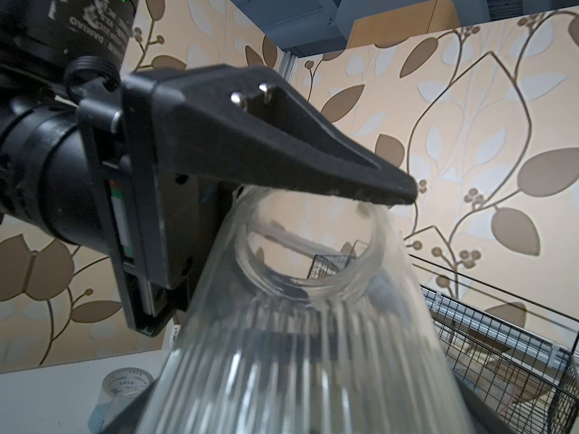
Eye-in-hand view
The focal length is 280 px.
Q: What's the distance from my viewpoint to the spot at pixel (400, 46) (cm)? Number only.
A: 69.0
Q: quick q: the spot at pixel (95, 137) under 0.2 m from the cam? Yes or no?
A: yes
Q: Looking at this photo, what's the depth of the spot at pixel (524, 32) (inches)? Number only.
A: 19.7
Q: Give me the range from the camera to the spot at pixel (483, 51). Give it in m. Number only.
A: 0.545
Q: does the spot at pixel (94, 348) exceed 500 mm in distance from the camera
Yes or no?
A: yes
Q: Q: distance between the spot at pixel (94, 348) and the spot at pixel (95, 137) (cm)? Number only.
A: 91.4
